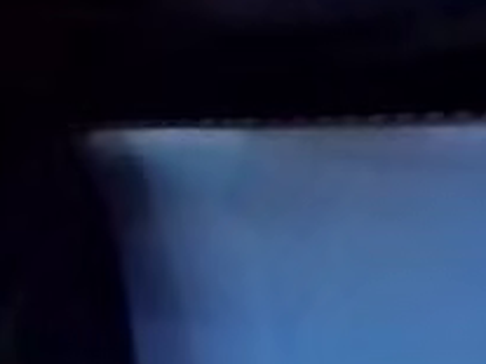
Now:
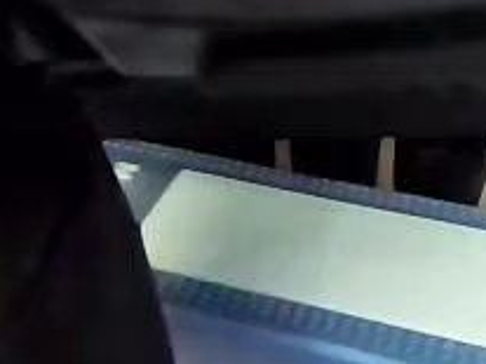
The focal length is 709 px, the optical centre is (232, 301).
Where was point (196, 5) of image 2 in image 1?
on the gripper
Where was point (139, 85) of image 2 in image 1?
on the gripper
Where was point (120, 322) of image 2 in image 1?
on the gripper
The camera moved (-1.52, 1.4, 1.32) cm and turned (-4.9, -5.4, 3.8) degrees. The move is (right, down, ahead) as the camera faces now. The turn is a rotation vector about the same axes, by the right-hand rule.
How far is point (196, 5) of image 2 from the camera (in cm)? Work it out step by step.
In image 1: it moves with the camera, so can't triangulate
Depth by eye ≈ 5.2 cm
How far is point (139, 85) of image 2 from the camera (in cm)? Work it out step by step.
In image 1: it moves with the camera, so can't triangulate
Depth by eye ≈ 6.2 cm
